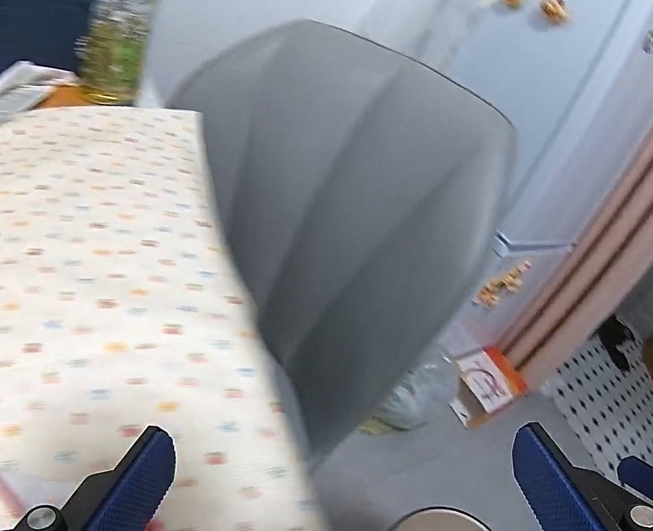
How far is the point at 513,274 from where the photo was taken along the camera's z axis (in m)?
1.05

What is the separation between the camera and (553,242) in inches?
41.41

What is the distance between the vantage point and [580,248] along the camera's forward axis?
45.27 inches

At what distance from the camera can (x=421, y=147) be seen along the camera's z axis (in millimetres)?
482

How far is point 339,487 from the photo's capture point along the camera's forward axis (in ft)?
3.08

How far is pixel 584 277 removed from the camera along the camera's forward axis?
3.765 ft

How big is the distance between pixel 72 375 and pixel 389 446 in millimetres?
1030

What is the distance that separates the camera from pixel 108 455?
0.17 m

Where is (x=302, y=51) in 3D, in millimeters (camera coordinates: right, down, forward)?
(-35, -299, 540)

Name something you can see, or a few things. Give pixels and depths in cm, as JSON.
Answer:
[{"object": "small torn wrapper", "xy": [10, 487], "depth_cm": 13.8}, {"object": "navy bag", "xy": [41, 19], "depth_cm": 40.1}, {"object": "grey chair", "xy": [363, 199], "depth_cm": 52.3}, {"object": "white fridge", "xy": [571, 40], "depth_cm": 71.4}, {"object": "patterned tablecloth", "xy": [31, 255], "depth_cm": 24.8}]

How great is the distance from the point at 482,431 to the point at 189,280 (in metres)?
1.22

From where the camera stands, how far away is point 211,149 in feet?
1.85

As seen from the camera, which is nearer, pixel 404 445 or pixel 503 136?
pixel 503 136

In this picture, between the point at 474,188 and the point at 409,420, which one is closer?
the point at 474,188

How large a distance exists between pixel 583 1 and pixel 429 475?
125.4 cm

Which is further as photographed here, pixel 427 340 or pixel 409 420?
pixel 409 420

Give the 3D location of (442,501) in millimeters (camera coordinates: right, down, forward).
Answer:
(312, 630, 987)

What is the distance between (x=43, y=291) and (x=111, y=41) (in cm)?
35.5
